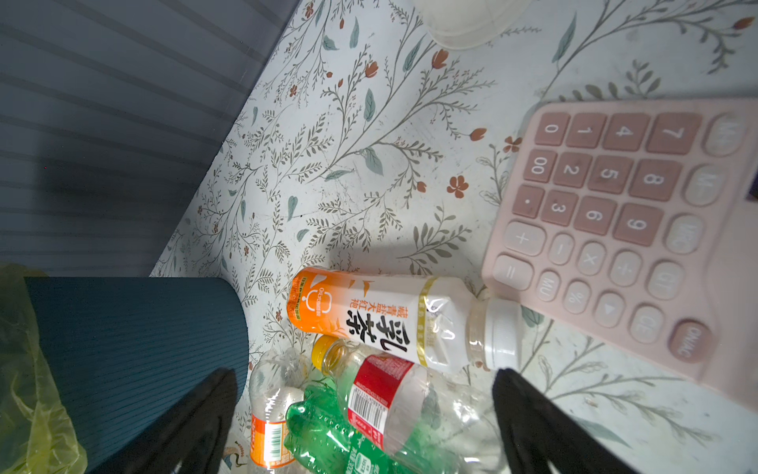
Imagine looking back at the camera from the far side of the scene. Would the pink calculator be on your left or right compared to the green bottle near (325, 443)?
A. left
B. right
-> A
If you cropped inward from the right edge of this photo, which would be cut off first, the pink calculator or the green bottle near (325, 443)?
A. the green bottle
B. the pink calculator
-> B
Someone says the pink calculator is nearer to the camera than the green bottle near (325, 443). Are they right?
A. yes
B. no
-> A
